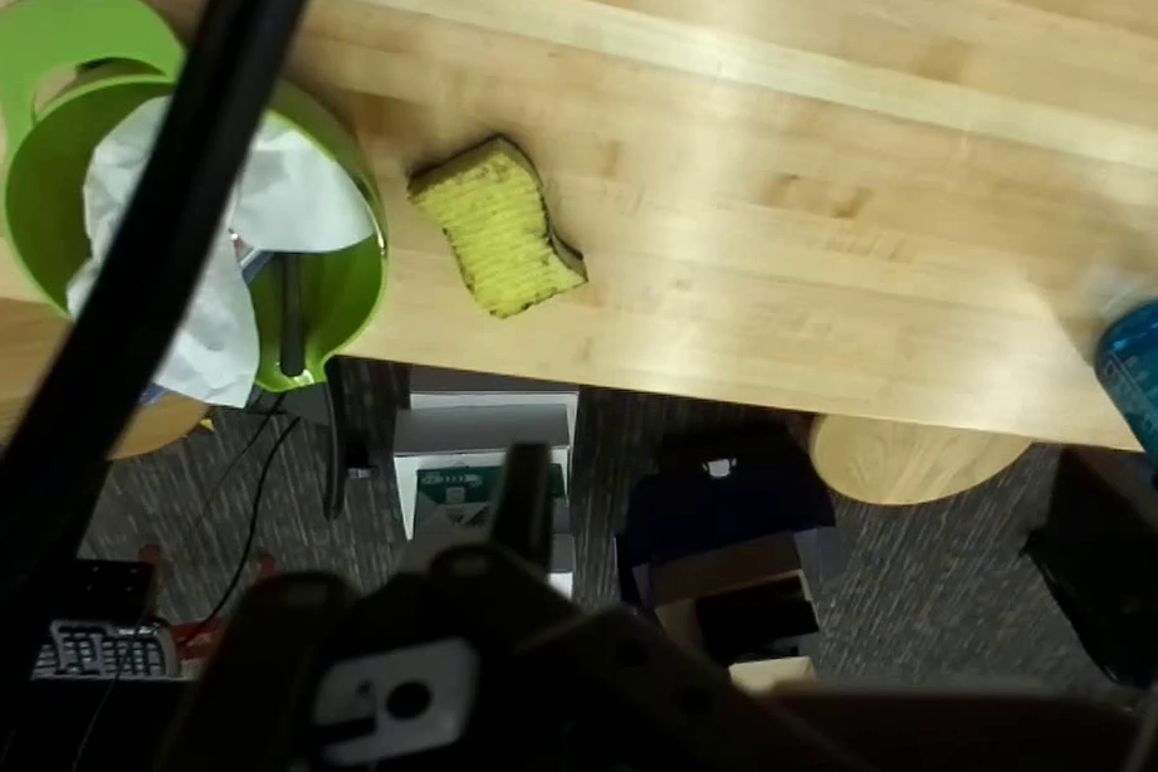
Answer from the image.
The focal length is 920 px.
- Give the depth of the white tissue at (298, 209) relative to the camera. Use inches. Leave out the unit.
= 18.7
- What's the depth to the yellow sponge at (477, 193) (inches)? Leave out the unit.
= 20.9
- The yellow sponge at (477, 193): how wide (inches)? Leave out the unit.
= 2.5
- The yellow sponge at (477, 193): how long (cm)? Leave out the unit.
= 10.6
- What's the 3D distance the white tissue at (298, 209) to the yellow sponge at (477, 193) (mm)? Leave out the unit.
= 101
